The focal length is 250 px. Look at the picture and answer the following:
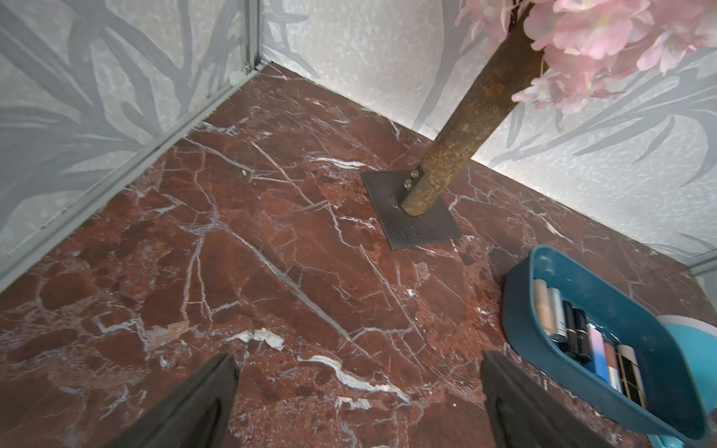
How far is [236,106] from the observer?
421mm

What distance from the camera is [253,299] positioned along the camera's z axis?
0.273m

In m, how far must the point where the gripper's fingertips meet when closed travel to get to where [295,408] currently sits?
0.188

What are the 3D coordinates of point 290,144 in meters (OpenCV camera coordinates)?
(-0.110, -0.122, 0.416)

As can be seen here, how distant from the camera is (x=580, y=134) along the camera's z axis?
1.720 feet

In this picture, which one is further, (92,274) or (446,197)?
(446,197)

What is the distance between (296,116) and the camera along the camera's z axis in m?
0.459

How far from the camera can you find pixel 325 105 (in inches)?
19.92

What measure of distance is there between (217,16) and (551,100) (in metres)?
0.515

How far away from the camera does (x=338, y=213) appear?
1.218 ft

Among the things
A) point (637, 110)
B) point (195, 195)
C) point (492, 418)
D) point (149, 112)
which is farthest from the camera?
point (637, 110)

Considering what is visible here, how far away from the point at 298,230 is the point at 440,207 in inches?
10.08

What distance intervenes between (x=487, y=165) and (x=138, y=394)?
2.288ft

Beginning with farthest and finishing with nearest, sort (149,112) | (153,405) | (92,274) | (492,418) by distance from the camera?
(149,112), (92,274), (153,405), (492,418)

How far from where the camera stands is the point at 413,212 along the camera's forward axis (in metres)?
0.405

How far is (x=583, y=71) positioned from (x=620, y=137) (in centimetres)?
51.8

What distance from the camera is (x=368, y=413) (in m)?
0.251

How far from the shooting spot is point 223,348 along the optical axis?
24.2 centimetres

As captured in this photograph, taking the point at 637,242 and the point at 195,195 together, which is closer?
the point at 195,195

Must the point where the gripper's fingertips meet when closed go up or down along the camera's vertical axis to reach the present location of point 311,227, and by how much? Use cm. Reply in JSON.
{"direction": "up", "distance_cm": 4.5}

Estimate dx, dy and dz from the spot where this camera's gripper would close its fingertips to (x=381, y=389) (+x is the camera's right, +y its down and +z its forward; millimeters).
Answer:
(26, 115, 171)

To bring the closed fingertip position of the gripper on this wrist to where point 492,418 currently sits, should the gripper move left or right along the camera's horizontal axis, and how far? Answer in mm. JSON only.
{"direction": "right", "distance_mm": 47}

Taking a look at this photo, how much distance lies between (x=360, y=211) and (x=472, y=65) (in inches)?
14.04

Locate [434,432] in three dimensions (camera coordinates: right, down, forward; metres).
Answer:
(0.080, 0.204, 0.261)

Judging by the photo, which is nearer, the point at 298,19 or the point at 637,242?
the point at 298,19

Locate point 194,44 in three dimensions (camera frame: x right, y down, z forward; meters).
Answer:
(-0.263, -0.270, 0.405)

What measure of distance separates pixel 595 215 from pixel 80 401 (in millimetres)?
944
